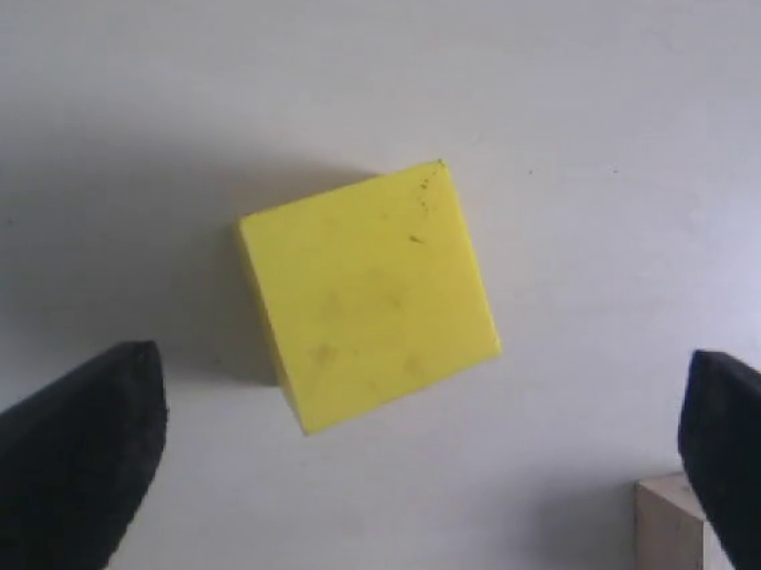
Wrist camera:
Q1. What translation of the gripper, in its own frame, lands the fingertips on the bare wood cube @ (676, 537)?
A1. Shift 0.092 meters to the right, 0.127 meters down and 0.091 meters forward.

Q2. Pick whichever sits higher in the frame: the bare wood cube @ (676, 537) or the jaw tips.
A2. The jaw tips are higher in the frame.

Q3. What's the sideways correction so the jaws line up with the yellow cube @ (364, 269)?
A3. Approximately 0.018 meters to the left.

